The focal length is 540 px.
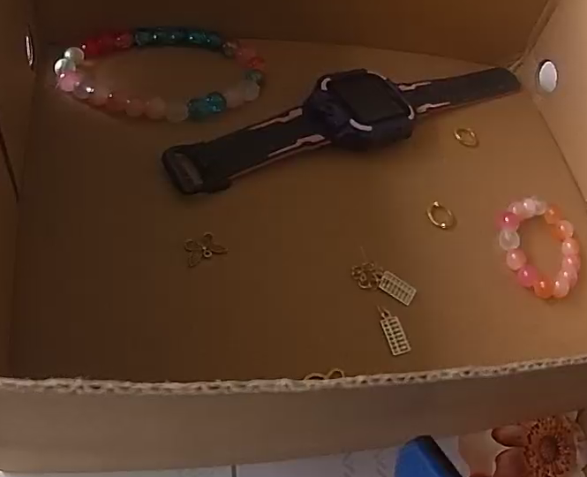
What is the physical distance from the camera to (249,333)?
0.631 ft

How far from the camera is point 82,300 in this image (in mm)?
183

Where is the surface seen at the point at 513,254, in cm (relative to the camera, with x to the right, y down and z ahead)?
(10.1, 0.5, 23.4)

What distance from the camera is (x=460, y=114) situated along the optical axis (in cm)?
28.5

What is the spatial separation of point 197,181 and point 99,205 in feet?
0.133

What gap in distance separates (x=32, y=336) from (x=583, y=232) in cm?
27.1

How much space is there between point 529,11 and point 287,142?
0.609 feet

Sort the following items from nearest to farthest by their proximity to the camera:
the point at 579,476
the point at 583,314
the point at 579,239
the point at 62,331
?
the point at 62,331 < the point at 579,476 < the point at 583,314 < the point at 579,239

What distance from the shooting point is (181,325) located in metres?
0.188

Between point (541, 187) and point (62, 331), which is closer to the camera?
point (62, 331)

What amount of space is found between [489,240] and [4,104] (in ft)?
0.698

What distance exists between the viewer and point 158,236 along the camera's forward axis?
20.3 cm

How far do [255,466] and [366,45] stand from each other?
0.229 metres

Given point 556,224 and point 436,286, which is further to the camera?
point 556,224

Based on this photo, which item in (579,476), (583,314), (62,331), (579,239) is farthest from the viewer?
(579,239)

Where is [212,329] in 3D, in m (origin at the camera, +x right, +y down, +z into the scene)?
(-0.029, 0.032, 0.190)

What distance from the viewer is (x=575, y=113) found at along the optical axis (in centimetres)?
28.2

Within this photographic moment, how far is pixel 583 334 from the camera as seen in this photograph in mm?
232

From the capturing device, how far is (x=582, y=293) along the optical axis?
24.4cm

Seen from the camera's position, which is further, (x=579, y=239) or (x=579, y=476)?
(x=579, y=239)

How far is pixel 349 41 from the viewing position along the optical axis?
11.41 inches

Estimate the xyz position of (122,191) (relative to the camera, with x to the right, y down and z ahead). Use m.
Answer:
(-0.068, -0.020, 0.210)

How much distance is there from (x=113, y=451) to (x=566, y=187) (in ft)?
0.890
